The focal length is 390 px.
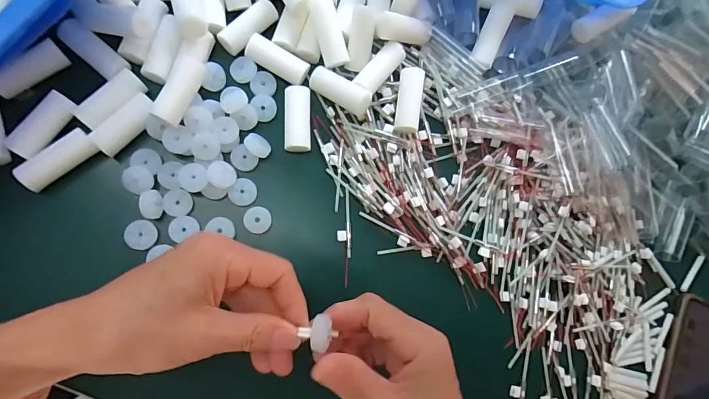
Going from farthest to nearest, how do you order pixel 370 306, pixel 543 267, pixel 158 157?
pixel 543 267
pixel 158 157
pixel 370 306

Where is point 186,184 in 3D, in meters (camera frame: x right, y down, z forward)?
(-0.126, -0.012, 0.293)

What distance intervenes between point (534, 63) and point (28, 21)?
1.257ft

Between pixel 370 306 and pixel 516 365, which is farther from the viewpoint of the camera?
pixel 516 365

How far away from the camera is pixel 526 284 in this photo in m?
0.338

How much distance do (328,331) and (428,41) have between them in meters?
0.260

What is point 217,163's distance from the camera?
0.295m

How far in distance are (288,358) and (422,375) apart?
0.081 meters

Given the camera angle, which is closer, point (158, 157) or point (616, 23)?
point (158, 157)

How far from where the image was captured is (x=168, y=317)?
194mm

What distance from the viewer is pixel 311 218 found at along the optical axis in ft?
1.046

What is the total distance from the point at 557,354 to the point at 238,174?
1.006 feet

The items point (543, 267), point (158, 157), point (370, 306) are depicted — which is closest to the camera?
point (370, 306)

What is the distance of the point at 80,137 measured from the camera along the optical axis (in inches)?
11.03

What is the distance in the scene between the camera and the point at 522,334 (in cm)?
33.3

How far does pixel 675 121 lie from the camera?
1.180 feet

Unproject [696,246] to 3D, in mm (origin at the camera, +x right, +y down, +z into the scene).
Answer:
(329, 45, 377)

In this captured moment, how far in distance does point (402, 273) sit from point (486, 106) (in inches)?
6.43

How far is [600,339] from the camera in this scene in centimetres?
34.3

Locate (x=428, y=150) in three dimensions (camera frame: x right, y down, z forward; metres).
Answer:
(0.064, -0.043, 0.341)

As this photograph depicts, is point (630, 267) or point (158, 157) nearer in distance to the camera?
point (158, 157)

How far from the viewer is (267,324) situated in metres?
0.225

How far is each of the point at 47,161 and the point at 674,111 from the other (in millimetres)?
519
